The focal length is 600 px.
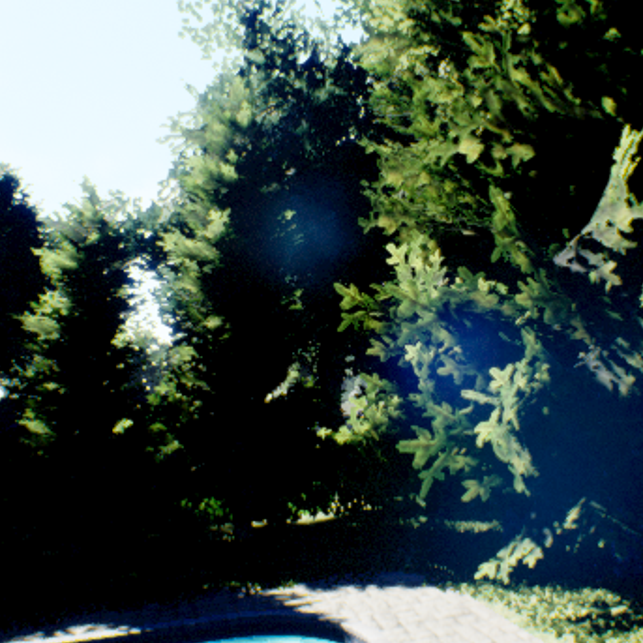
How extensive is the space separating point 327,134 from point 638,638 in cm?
2725

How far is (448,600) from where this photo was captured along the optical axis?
41.5 ft

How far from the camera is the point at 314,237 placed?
3109cm

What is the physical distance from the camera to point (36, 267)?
42583 millimetres

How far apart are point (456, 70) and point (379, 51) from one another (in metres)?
3.05

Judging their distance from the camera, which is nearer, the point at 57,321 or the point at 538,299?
the point at 538,299

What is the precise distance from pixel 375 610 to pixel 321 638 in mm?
1191

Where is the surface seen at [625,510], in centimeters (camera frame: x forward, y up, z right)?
(1073, -341, 556)

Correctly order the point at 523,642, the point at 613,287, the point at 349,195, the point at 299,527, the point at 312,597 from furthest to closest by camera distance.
the point at 349,195
the point at 299,527
the point at 312,597
the point at 613,287
the point at 523,642

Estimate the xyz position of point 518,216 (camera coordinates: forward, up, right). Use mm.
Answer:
(14175, 2603, 4838)

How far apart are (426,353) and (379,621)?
5.92m

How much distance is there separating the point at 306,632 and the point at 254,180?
15.0 metres

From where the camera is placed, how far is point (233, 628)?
12577 millimetres

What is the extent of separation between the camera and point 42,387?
65.9 ft

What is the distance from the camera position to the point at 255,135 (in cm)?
2286

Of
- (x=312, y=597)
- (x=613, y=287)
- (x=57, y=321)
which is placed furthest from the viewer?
(x=57, y=321)

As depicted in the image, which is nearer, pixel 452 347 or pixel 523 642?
pixel 523 642

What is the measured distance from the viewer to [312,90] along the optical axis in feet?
99.4

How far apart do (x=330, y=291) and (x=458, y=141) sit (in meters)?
19.0

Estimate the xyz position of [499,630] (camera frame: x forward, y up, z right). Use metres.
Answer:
(10.73, -5.43, 3.19)

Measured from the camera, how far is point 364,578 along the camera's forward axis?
14.9m

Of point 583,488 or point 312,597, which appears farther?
point 312,597

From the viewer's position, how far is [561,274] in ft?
39.2
